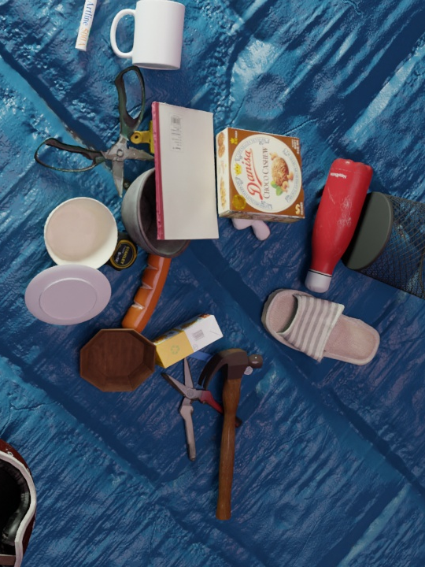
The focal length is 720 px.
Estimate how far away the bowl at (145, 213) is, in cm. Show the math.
Opposite edges: (135, 179), (174, 257)
Physical span parallel to the image plane ~ 13.9 cm
Apparent span = sqrt((174 - 135)**2 + (257 - 179)**2) = 87 px
Distance from the camera = focal length * physical span / apparent span = 720 * 13.9 / 87 = 115.0 cm
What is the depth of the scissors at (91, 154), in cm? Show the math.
Opposite edges: (36, 162), (139, 68)
Physical span parallel to the image plane ~ 21.6 cm
Apparent span = sqrt((139 - 36)**2 + (162 - 68)**2) = 139 px
Distance from the camera = focal length * physical span / apparent span = 720 * 21.6 / 139 = 111.9 cm
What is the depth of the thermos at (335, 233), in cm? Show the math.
Opposite edges: (354, 161), (314, 292)
Physical span parallel to the image plane ~ 24.4 cm
Apparent span = sqrt((354 - 314)**2 + (292 - 161)**2) = 137 px
Distance from the camera = focal length * physical span / apparent span = 720 * 24.4 / 137 = 128.2 cm
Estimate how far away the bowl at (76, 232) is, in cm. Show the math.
Opposite edges: (43, 232), (117, 232)
Physical span parallel to the image plane ~ 11.5 cm
Apparent span = 117 - 43 = 74 px
Distance from the camera = focal length * physical span / apparent span = 720 * 11.5 / 74 = 111.9 cm
